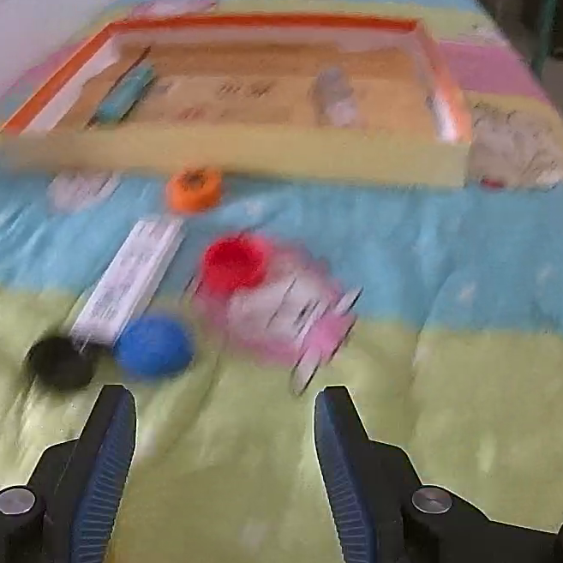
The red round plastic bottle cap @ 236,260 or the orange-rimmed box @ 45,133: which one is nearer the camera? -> The red round plastic bottle cap is nearer the lens.
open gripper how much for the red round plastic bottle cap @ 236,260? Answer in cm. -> Something like 3 centimeters.
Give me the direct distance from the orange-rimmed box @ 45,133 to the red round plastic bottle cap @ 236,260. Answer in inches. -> They're about 6 inches apart.
